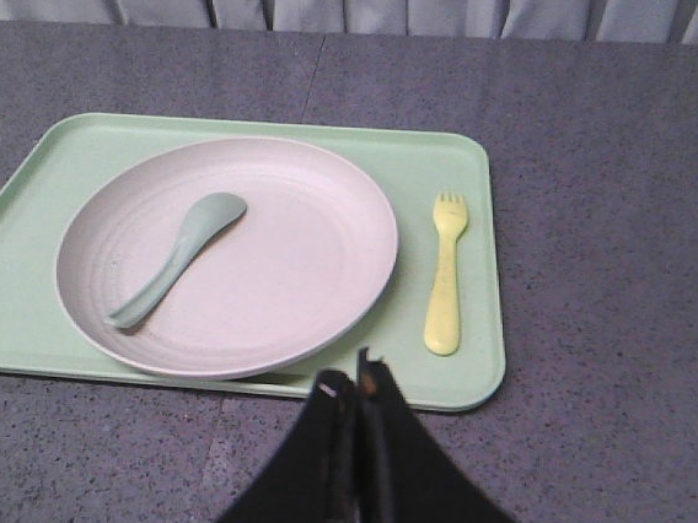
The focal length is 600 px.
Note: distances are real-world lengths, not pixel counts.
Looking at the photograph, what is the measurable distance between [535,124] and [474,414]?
311mm

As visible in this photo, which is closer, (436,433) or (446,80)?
(436,433)

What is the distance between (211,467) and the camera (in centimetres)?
33.3

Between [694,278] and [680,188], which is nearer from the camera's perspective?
[694,278]

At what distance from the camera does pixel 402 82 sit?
610 mm

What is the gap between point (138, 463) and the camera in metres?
0.334

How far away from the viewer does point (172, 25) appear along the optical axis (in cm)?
69.9

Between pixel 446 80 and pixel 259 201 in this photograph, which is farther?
pixel 446 80

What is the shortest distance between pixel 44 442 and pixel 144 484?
2.60 inches

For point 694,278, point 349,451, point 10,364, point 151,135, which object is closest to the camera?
point 349,451

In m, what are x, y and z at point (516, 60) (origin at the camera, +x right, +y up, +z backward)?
(0.177, 0.212, -0.640)

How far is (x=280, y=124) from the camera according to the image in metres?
0.532

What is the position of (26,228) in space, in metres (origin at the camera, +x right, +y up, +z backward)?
(-0.244, 0.025, -0.459)

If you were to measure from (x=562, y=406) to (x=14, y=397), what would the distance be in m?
0.323

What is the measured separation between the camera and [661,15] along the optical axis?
0.648 meters

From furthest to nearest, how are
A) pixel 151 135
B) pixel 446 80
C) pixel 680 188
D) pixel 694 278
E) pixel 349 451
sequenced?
1. pixel 446 80
2. pixel 151 135
3. pixel 680 188
4. pixel 694 278
5. pixel 349 451

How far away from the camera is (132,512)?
1.039 feet

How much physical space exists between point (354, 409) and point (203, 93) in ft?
1.826

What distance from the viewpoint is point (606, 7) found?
0.648 meters

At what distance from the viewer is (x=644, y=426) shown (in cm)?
34.7

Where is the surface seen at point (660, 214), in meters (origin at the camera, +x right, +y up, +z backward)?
(0.239, 0.036, -0.471)

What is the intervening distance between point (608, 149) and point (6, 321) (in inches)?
19.22

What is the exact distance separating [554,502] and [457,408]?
0.217ft
